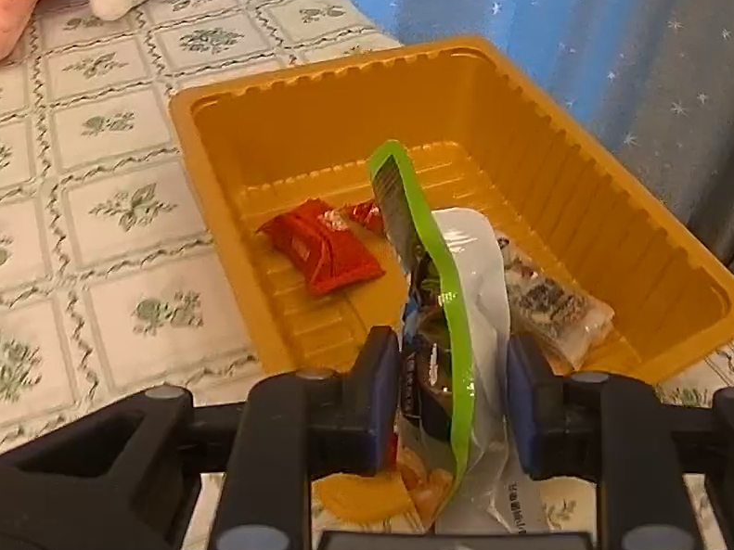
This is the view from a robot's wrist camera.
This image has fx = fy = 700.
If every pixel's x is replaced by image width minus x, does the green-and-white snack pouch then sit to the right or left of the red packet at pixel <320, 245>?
left
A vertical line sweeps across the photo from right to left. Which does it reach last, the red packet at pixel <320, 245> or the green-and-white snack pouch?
the red packet
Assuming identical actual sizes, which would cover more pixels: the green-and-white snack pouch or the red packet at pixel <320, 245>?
the green-and-white snack pouch
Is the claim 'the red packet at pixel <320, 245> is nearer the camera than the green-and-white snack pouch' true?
no
